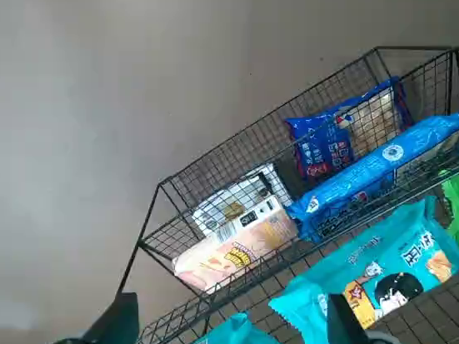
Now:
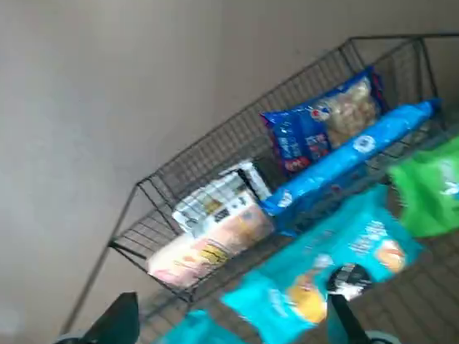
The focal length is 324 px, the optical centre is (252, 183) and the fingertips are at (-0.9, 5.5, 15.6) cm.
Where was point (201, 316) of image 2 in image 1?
[242, 319]
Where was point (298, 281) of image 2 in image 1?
[347, 287]
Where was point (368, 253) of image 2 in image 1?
[418, 262]
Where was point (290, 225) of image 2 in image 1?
[316, 231]
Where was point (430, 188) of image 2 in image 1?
out of view
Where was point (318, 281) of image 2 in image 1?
[368, 288]
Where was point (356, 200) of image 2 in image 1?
[405, 209]
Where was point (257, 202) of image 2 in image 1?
[284, 207]
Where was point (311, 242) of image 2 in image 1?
[357, 250]
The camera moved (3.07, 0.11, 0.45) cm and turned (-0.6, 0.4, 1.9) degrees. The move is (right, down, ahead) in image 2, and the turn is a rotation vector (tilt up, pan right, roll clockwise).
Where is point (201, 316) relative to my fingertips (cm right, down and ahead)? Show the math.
In image 1: (242, 319)
Lens distortion: small
With the camera's turn undone = (242, 319) rotated by (0.6, -0.4, -1.9) degrees = (244, 315)
Parallax in x = 244 - 201 = 43 px
Pixels from centre = 244 - 252 = -8 px
Depth = (focal length * move right - pixels from centre * move ahead) / parallax = (324 * 3.07 - (-8) * 0.45) / 43 = (994.68 - (-3.6)) / 43 = 998.28 / 43 = 23.2 cm
Right of the camera = (x - centre x) * depth / focal length = (201 - 252) * 23.2 / 324 = -3.7 cm
Down from the camera = (y - centre y) * depth / focal length = (316 - 183) * 23.2 / 324 = 9.5 cm
From the fingertips = (right, down, depth) - fingertips = (-3.7, 9.5, 23.2) - (-0.9, 5.5, 15.6) = (-2.8, 4.0, 7.6) cm
Between the fingers? no
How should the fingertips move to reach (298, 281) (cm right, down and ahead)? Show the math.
In image 1: (347, 287)
Lens distortion: small
With the camera's turn undone = (347, 287) rotated by (0.6, -0.4, -1.9) degrees = (348, 280)
Parallax in x = 348 - 298 = 50 px
Pixels from centre = 348 - 252 = 96 px
Depth = (focal length * move right - pixels from centre * move ahead) / parallax = (324 * 3.07 - 96 * 0.45) / 50 = (994.68 - 43.2) / 50 = 951.48 / 50 = 19.0 cm
Right of the camera = (x - centre x) * depth / focal length = (298 - 252) * 19.0 / 324 = 2.7 cm
Down from the camera = (y - centre y) * depth / focal length = (281 - 183) * 19.0 / 324 = 5.7 cm
From the fingertips = (right, down, depth) - fingertips = (2.7, 5.7, 19.0) - (-0.9, 5.5, 15.6) = (3.6, 0.2, 3.4) cm
Between the fingers? no
